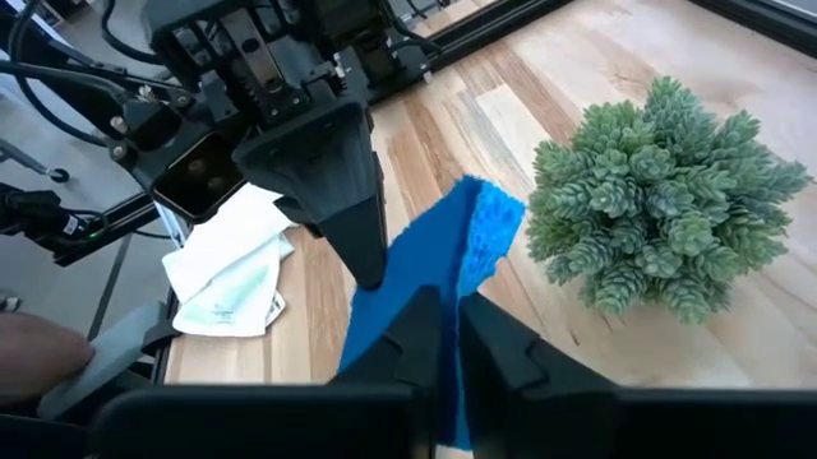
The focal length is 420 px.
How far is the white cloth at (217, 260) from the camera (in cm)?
51.5
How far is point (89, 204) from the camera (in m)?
2.87
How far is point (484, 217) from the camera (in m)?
0.11
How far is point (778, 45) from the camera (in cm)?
40.4
